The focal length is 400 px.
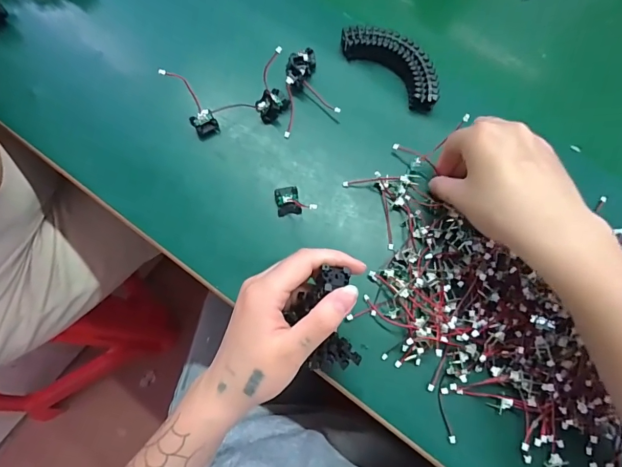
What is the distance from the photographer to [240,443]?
410 millimetres

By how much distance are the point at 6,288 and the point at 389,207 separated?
44.7 cm

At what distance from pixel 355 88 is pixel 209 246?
0.686ft

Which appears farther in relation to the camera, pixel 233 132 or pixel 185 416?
pixel 233 132

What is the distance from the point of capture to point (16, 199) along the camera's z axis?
0.410 metres

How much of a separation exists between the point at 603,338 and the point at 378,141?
0.233m

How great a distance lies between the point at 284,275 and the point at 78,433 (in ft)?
3.420

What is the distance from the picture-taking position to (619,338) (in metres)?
0.231

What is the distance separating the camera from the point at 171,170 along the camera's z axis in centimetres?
37.5

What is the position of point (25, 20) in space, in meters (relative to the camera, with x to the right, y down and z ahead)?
(-0.295, -0.220, 0.413)

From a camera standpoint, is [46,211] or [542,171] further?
[46,211]

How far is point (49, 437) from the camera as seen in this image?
0.987 metres

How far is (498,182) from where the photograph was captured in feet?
0.860

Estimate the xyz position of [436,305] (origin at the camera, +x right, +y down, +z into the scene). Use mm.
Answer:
(102, 59, 332)

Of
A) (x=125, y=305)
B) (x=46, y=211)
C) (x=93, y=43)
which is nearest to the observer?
(x=93, y=43)

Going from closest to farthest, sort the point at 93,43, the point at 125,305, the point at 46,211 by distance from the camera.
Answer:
the point at 93,43, the point at 46,211, the point at 125,305

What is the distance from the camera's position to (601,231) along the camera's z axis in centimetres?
24.2

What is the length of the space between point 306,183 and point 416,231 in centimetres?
10.6

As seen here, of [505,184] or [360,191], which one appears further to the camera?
[360,191]

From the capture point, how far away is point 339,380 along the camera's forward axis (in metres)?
0.323

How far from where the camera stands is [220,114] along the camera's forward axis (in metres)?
0.377

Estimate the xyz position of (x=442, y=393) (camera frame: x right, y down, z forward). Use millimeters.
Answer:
(103, 125, 317)

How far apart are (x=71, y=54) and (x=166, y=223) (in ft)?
0.695
